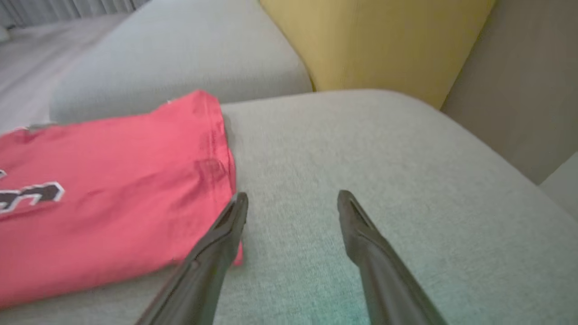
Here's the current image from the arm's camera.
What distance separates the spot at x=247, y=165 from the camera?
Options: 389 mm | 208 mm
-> 208 mm
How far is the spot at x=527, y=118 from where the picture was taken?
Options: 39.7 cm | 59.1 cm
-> 39.7 cm
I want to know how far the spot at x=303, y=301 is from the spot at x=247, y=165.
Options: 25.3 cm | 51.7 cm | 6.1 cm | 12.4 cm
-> 12.4 cm
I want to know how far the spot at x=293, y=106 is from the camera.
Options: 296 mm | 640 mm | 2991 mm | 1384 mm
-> 296 mm
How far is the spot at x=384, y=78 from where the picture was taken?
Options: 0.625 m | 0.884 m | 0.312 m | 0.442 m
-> 0.442 m
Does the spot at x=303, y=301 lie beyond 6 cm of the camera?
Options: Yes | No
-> Yes
